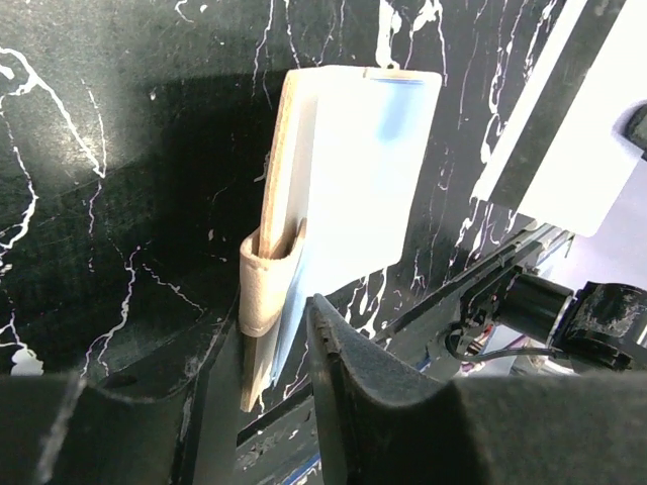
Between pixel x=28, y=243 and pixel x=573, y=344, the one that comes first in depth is pixel x=28, y=243.
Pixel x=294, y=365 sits 229 mm from the camera.
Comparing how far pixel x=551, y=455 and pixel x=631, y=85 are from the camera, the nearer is pixel x=551, y=455.
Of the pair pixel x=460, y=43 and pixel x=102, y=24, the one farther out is pixel x=460, y=43.
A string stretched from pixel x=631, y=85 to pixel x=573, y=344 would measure 334 mm.
